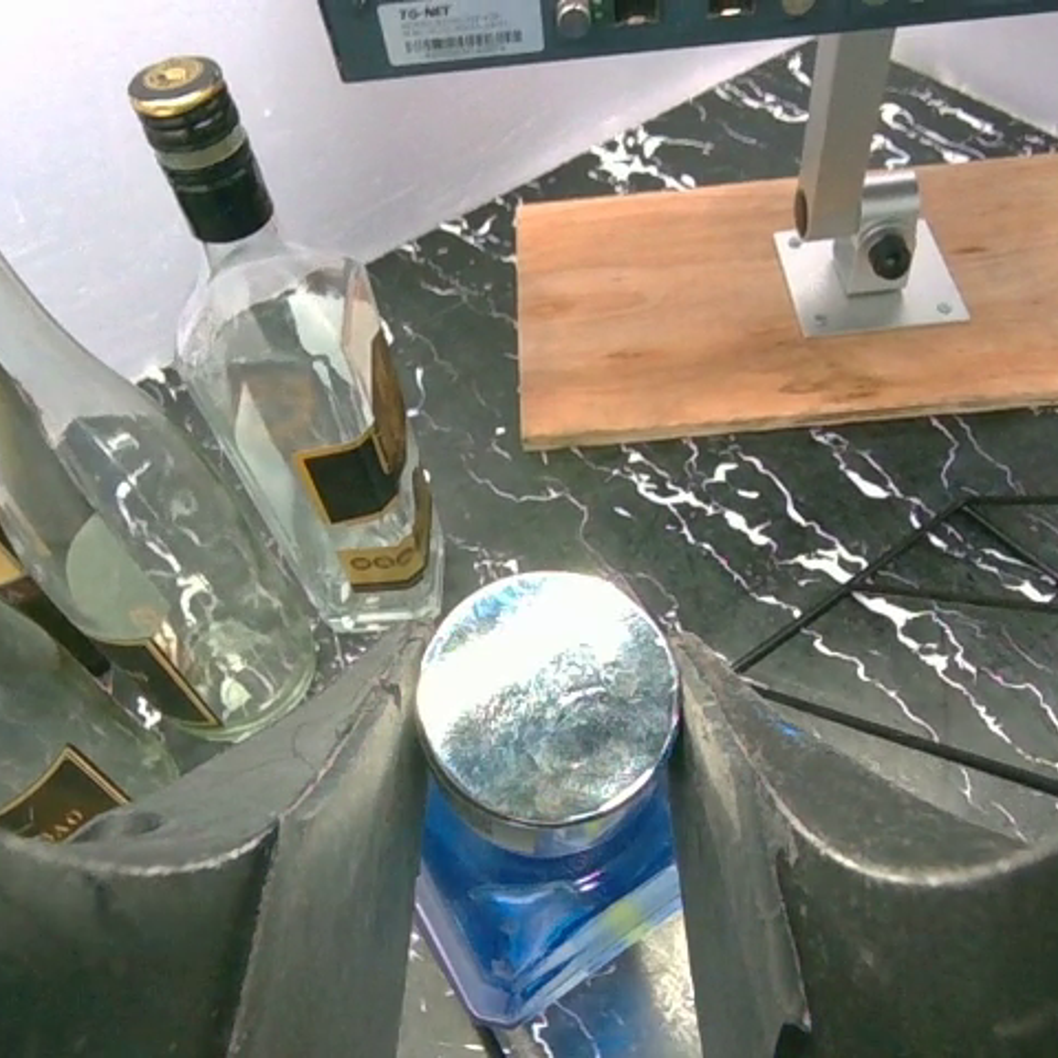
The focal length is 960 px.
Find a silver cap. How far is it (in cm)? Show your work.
Location: (549, 666)
Endpoints: (451, 612), (640, 801)
Apparent span = sqrt((640 - 451)**2 + (801 - 612)**2) = 267 px
Physical span ~ 3.6 cm
Distance = focal length * physical span / apparent span = 960 * 3.6 / 267 = 12.9 cm
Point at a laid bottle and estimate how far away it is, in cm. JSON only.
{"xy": [285, 347], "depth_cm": 33.7}
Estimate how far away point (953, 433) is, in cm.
53.5
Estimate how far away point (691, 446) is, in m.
0.546
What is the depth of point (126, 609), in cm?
37.0
